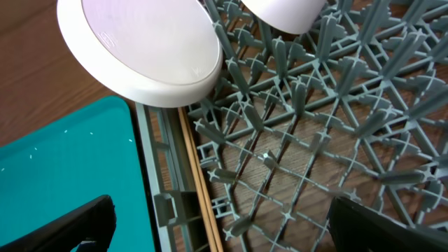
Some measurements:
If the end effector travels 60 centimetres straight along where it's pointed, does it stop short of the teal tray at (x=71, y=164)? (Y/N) N
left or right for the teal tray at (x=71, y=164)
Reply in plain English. The teal tray at (x=71, y=164) is positioned to the gripper's left.
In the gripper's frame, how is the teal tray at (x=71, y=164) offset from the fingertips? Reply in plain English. Using the gripper's own axes, the move from the fingertips to the teal tray at (x=71, y=164) is 25.8 centimetres to the left, 14.8 centimetres down and 24.6 centimetres forward.
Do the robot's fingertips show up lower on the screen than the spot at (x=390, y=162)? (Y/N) Y.
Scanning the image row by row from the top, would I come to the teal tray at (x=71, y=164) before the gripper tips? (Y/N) Y.
